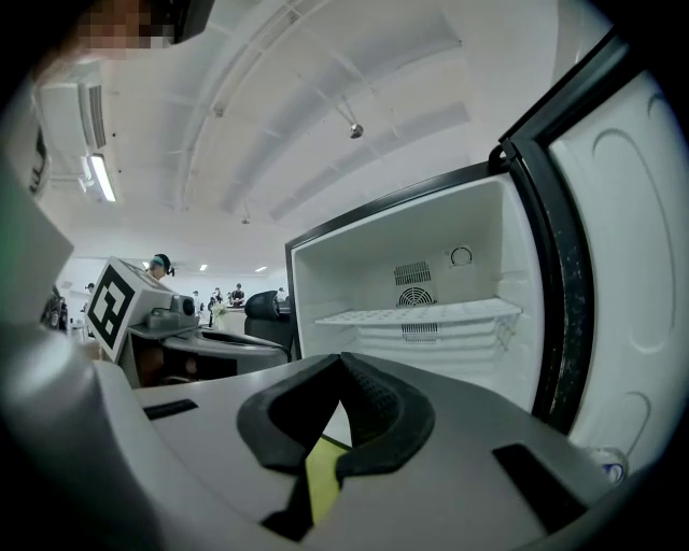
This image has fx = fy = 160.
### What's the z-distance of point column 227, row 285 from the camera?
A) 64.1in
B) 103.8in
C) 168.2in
C)

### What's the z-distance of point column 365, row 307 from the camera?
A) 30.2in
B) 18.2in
B)

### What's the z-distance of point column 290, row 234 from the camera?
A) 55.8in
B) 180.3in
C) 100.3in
B)

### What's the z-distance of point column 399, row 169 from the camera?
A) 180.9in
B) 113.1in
B)

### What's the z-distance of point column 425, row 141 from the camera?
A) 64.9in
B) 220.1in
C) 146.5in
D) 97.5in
D)

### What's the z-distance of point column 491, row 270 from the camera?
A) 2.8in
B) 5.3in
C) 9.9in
C)

